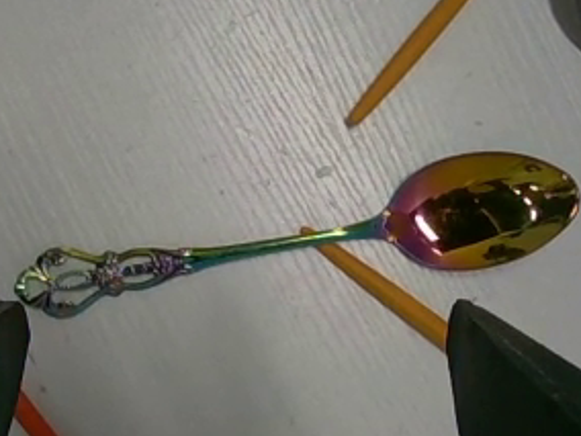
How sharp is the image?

Slightly soft and grainy

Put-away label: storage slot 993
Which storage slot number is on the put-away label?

The label gives storage slot 993.

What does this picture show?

A shiny rainbow-coloured spoon with an ornate handle lies on a pale, wood-grained surface with thin orange sticks around it and dark gripper fingers at the edges.

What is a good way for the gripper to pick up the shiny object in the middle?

Grip the narrow part of its handle

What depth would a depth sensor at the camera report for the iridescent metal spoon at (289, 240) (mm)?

302 mm.

